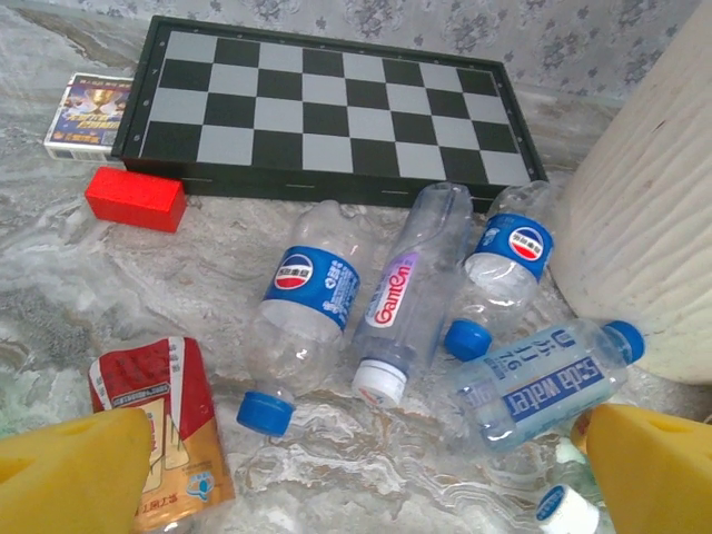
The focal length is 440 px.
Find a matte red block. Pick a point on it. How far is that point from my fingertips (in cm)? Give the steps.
Where the fingertips would meet: pixel (367, 431), depth ≈ 9.3 cm
Matte red block: pixel (137, 197), depth ≈ 31.4 cm
Forward = object depth − fingertip depth = 31.4 − 9.3 = 22.1 cm
Right of the fingertips ≈ -16.4 cm
Down from the fingertips ≈ -8.6 cm
Distance = √(forward² + right² + down²) = √(22.1² + (-16.4)² + (-8.6)²) = 28.8 cm
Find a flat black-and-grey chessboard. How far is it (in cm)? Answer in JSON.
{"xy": [335, 106], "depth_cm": 38.7}
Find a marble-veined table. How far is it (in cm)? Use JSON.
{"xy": [66, 290], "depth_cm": 29.9}
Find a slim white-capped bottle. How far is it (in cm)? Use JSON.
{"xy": [395, 295], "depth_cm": 28.6}
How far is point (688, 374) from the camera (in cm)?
33.3
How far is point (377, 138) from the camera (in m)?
0.376
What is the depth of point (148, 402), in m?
0.218
